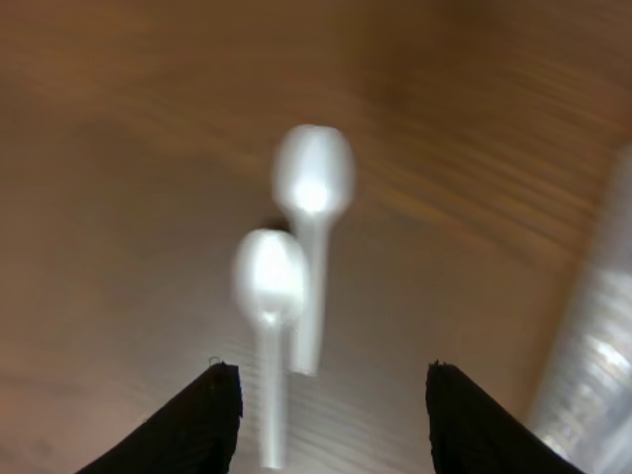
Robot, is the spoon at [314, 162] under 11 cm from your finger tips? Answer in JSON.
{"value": false}
